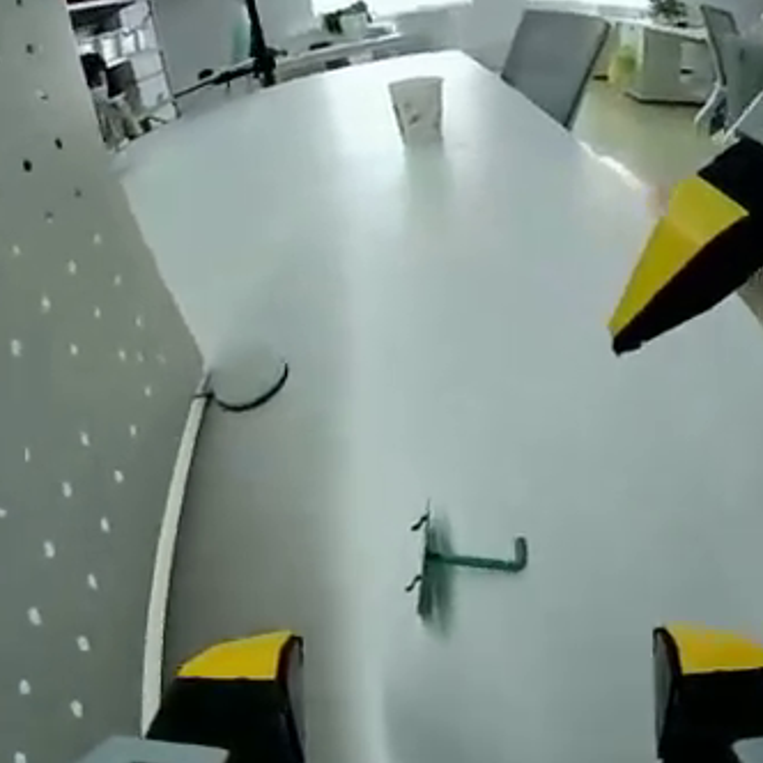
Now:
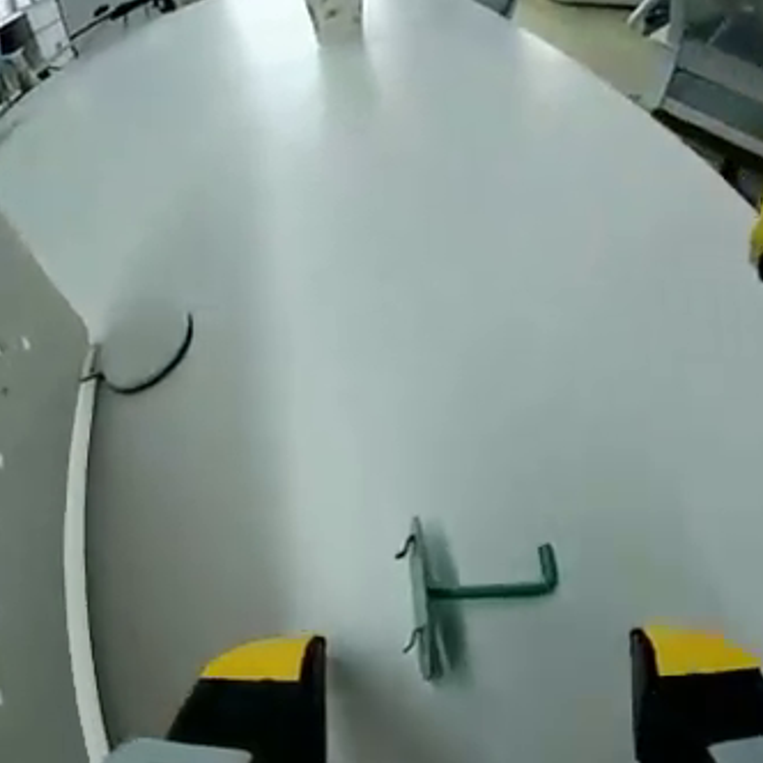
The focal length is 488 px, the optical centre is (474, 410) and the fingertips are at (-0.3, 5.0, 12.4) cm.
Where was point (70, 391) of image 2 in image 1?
[184, 405]
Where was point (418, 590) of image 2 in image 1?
[422, 553]
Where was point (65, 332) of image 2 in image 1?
[183, 353]
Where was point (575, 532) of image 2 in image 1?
[555, 528]
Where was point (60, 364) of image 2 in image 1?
[178, 381]
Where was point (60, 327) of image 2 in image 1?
[179, 348]
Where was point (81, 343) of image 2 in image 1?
[196, 366]
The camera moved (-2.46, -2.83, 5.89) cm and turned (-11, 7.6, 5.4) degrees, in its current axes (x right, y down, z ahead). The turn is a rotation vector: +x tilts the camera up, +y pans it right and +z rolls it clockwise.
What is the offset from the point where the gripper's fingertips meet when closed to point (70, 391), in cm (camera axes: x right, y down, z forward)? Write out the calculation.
Same point in image 1: (184, 405)
Lens distortion: too large to triangulate
Depth by eye ≈ 15.6 cm
Right of the camera ≈ -17.4 cm
Down from the camera ≈ -0.8 cm
Offset = (right, down, depth) - fingertips = (-17.4, -0.8, 15.6) - (-0.3, 5.0, 12.4) = (-17.1, -5.8, 3.2) cm
Between the fingers? no
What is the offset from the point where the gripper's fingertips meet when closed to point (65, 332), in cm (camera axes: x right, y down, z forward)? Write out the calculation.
Same point in image 1: (183, 353)
Lens distortion: too large to triangulate
Depth by eye ≈ 15.8 cm
Right of the camera ≈ -18.2 cm
Down from the camera ≈ -3.5 cm
Offset = (right, down, depth) - fingertips = (-18.2, -3.5, 15.8) - (-0.3, 5.0, 12.4) = (-17.9, -8.5, 3.4) cm
Between the fingers? no
